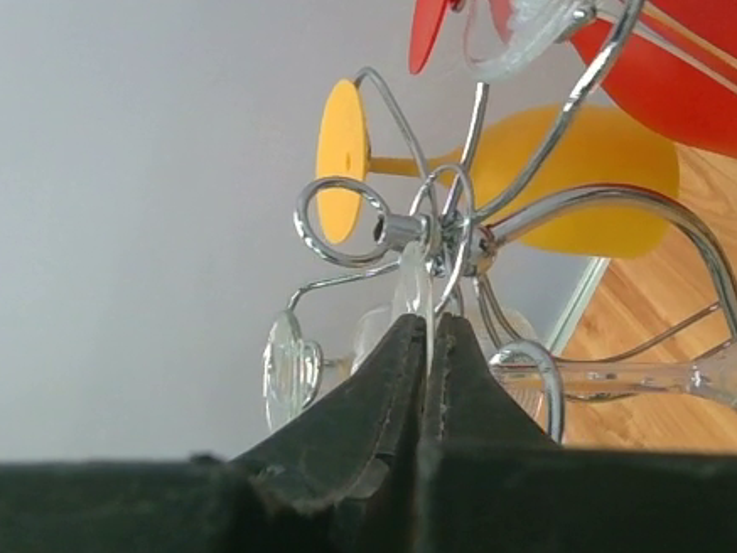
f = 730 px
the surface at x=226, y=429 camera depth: 79.2cm
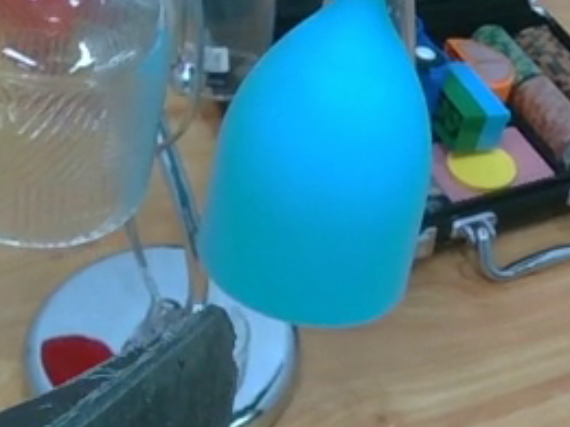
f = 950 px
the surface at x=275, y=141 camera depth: 32.9cm
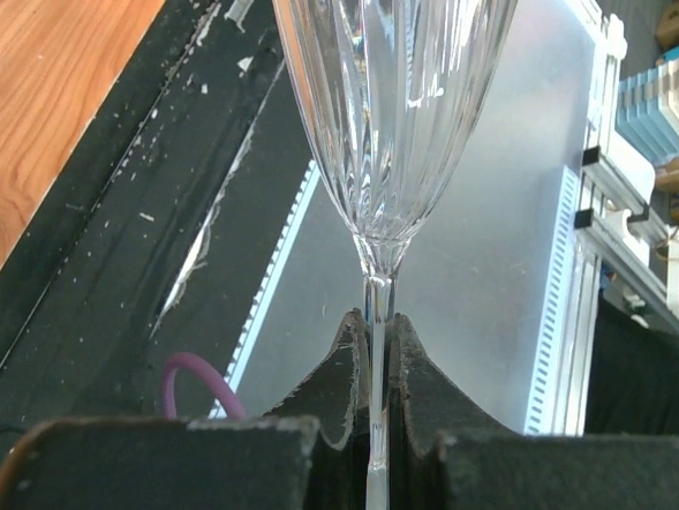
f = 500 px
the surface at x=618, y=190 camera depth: 71.6cm
